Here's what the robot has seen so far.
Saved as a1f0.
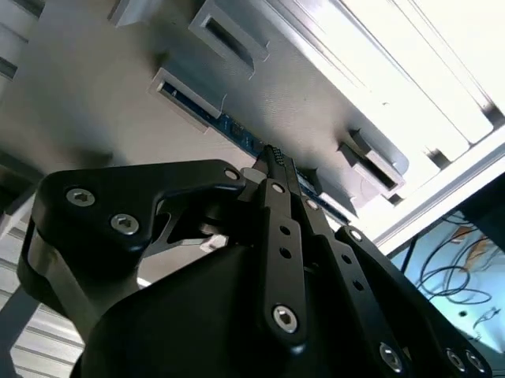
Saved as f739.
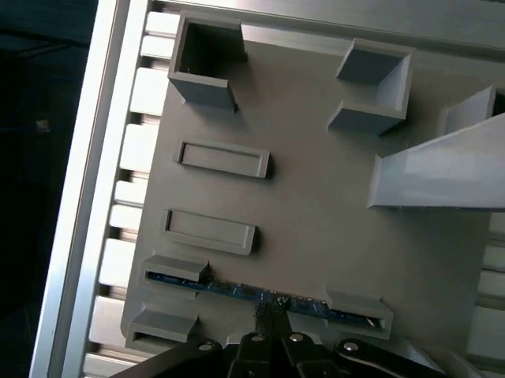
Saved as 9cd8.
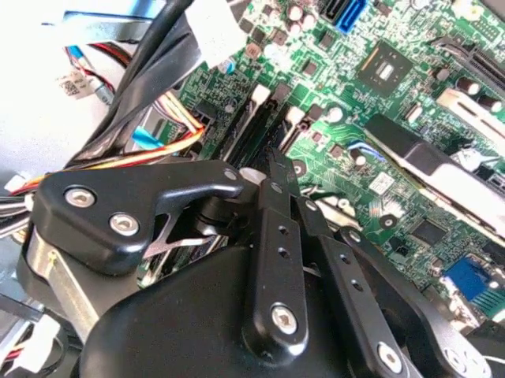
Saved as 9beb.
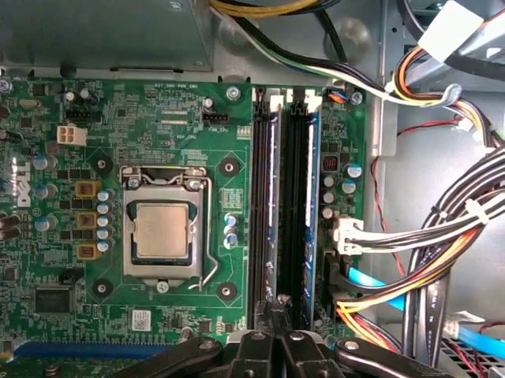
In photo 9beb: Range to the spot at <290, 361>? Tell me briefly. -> Close to 9.0 centimetres.
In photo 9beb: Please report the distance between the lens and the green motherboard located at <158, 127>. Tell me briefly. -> Depth: 18.4 centimetres.
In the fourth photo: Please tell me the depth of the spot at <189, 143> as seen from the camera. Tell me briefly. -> 18.4 centimetres, roughly.
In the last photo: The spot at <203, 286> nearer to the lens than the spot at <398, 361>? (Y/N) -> N
